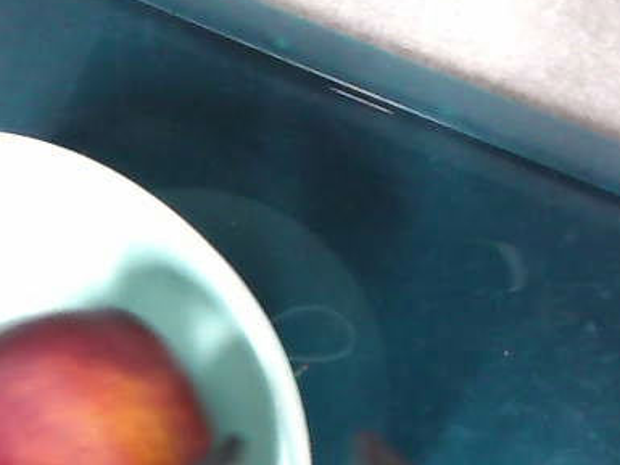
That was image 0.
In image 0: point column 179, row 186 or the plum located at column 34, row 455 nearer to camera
plum located at column 34, row 455
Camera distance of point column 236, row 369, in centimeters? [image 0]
12.7
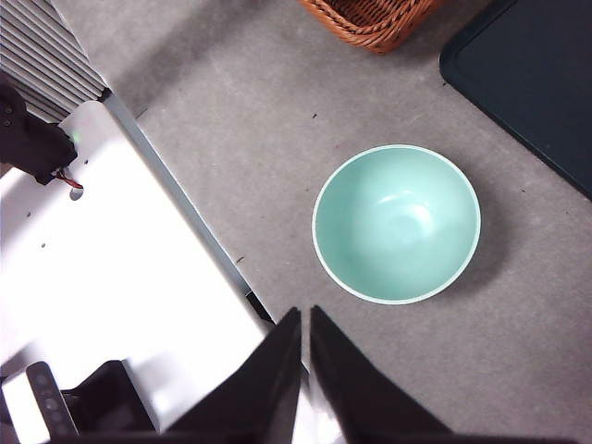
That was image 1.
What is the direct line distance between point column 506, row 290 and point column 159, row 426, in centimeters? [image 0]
7.9
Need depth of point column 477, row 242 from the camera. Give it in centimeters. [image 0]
15.7
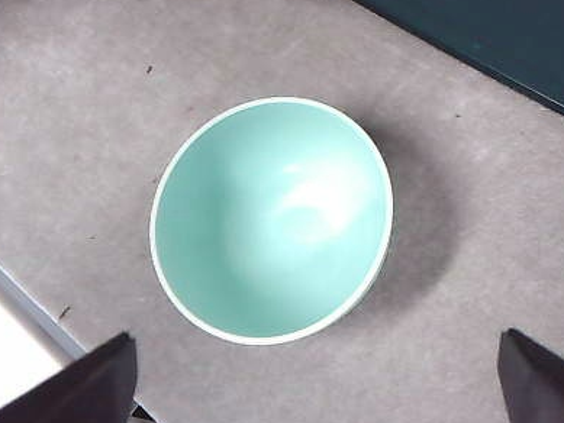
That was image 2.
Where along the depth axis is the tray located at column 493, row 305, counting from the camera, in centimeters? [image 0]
15.6
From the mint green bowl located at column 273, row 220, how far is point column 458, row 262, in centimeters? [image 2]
10.2
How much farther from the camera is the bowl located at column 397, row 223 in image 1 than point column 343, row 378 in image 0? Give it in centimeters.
19.3
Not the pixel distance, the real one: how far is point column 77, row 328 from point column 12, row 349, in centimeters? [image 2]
4.1
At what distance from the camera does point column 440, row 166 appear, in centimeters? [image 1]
31.2
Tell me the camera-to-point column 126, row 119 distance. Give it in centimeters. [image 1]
49.0
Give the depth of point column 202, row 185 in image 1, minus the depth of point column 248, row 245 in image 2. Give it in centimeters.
7.2
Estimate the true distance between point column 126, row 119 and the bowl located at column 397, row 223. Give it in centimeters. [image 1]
34.0
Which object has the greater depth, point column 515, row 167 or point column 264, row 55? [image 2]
point column 264, row 55
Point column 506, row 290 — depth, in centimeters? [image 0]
15.5
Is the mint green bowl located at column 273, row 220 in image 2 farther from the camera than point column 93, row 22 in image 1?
No.
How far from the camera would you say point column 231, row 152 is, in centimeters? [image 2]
35.5
